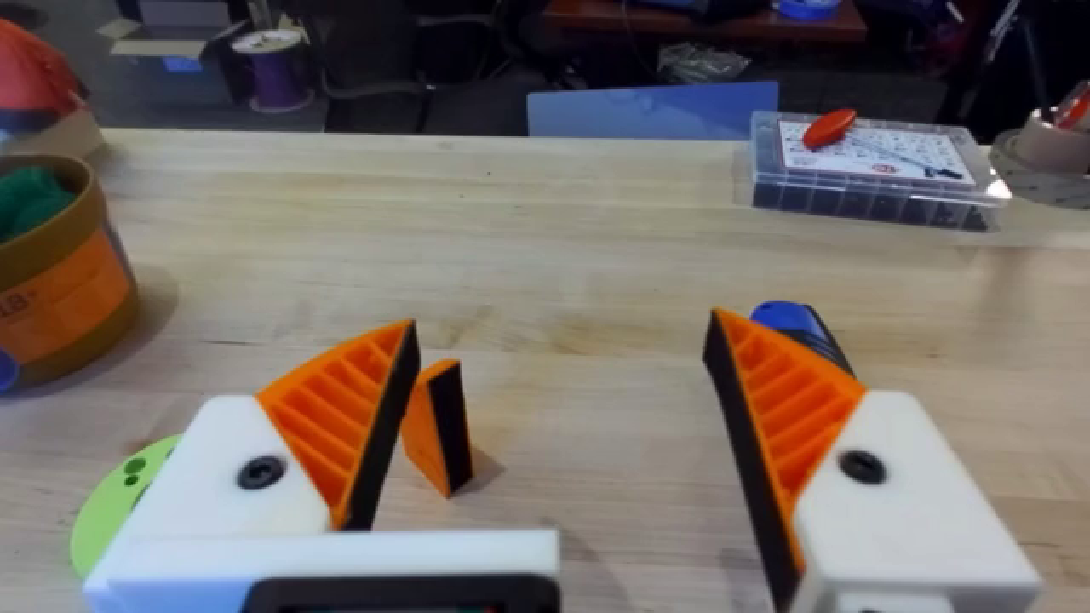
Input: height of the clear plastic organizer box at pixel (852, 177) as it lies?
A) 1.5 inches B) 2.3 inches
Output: A
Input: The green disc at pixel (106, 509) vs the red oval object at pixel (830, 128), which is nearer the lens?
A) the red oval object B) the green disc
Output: B
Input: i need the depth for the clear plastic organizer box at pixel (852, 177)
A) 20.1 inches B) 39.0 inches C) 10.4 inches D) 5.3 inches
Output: A
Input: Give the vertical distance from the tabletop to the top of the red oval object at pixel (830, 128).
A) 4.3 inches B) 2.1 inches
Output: B
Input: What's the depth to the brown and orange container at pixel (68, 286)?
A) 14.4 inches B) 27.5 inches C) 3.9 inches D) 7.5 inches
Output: A
